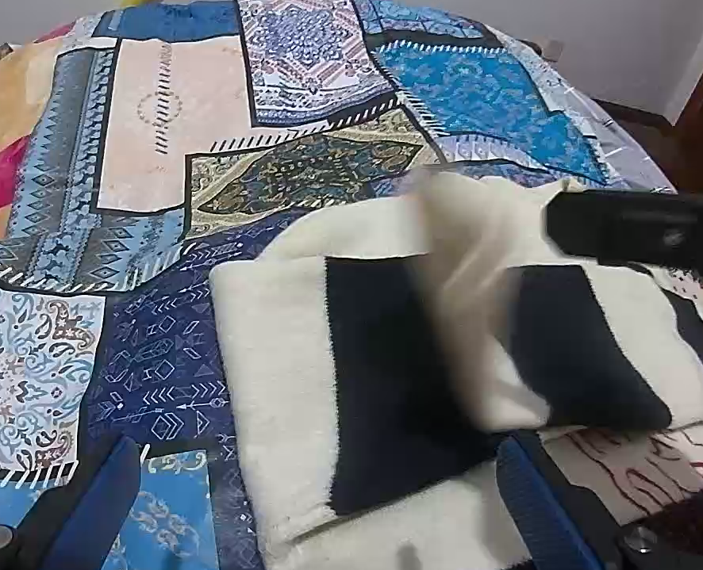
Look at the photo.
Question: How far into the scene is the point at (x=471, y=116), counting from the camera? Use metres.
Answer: 0.516 metres.

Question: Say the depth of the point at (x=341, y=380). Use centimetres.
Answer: 24.3 centimetres.

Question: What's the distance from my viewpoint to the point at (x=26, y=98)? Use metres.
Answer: 0.459 metres.

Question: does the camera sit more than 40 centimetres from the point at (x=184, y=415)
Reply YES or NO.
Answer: NO.

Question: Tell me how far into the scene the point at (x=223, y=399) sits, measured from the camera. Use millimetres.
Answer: 246 millimetres.

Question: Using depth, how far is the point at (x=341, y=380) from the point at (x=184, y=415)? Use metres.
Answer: 0.085 metres.

